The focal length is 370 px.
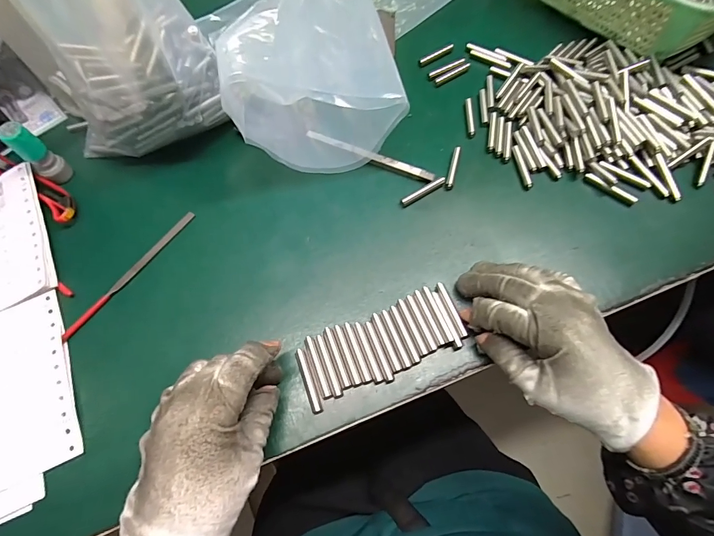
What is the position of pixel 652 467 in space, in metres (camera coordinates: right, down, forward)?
(0.186, 0.126, 0.230)

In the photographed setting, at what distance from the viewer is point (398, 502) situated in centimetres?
37.8

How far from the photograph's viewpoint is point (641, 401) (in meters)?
0.225

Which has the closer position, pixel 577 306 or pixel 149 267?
pixel 577 306

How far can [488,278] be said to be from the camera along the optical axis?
28.1 centimetres

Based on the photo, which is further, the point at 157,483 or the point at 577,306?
the point at 577,306

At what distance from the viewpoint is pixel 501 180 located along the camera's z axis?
35.7 cm

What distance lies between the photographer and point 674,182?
33.9 cm

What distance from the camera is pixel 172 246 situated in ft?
1.089

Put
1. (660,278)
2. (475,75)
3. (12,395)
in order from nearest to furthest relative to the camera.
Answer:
(12,395) < (660,278) < (475,75)

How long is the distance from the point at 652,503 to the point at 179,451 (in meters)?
0.291

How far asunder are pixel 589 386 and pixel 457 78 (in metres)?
0.346

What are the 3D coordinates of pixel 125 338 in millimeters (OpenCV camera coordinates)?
(-190, 58, 301)

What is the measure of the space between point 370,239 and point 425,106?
17.5 cm

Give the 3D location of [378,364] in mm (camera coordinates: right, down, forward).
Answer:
(17, 73, 278)

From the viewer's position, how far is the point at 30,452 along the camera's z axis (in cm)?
26.0

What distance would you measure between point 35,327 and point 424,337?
312 millimetres

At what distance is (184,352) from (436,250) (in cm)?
23.0

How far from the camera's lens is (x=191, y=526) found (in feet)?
0.616

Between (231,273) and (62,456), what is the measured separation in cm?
17.5

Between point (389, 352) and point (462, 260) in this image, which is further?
point (462, 260)

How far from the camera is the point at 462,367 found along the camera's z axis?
281 millimetres

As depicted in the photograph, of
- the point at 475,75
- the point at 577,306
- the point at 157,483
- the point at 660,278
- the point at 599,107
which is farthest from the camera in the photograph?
the point at 475,75
